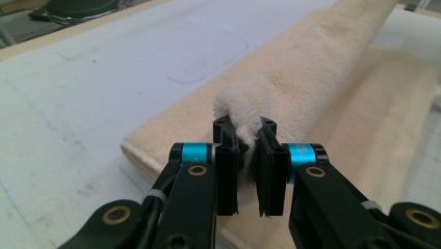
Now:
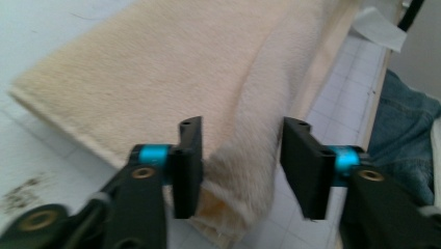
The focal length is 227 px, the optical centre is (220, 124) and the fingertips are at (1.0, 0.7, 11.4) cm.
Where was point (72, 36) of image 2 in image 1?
[169, 98]
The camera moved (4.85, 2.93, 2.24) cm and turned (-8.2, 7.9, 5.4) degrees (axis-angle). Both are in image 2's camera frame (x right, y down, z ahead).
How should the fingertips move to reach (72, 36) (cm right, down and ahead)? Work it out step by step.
In image 1: (169, 98)
Lens distortion: small
With the camera's turn undone = (169, 98) rotated by (8.2, -7.9, -5.4) degrees = (129, 69)
Shift in x = 129 - 72 = 57 px
Pixels from centre = 129 - 220 = -91 px
Depth = (focal length * move right - pixels from centre * move ahead) / shift = (227 * 4.85 - (-91) * 2.24) / 57 = (1100.95 - (-203.84)) / 57 = 1304.79 / 57 = 22.9 cm
Right of the camera: about -15.2 cm
Down from the camera: about -9.0 cm
Offset = (right, down, depth) - fingertips = (-15.2, -9.0, 22.9) - (1.0, 0.7, 11.4) = (-16.2, -9.7, 11.5) cm
Between the fingers? no
